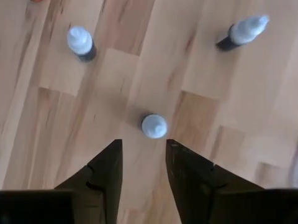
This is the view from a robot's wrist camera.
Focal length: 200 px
The white-capped bottle at pixel [154, 126] has a width of 2.1cm.
The distance between the lens and the white-capped bottle at pixel [154, 126] is 14.4cm.
